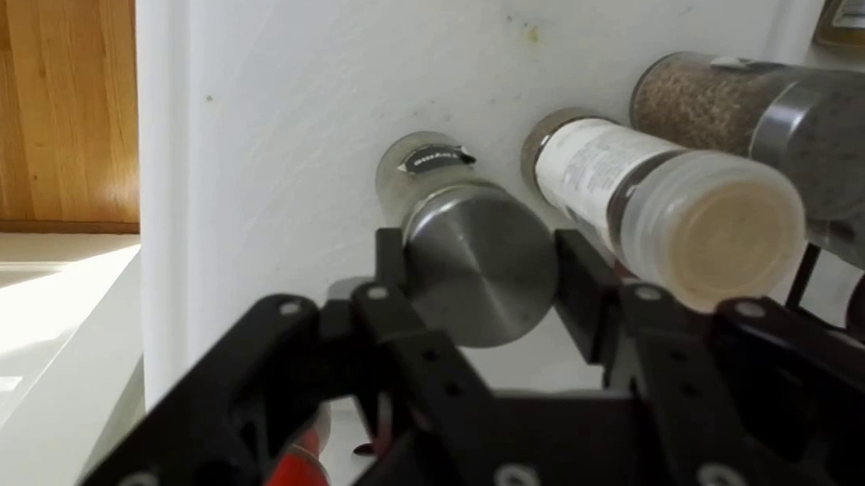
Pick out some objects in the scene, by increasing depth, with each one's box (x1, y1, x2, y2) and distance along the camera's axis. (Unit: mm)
- spice jar with white label: [521, 108, 804, 312]; 159 mm
- brown glass jar: [630, 52, 807, 157]; 217 mm

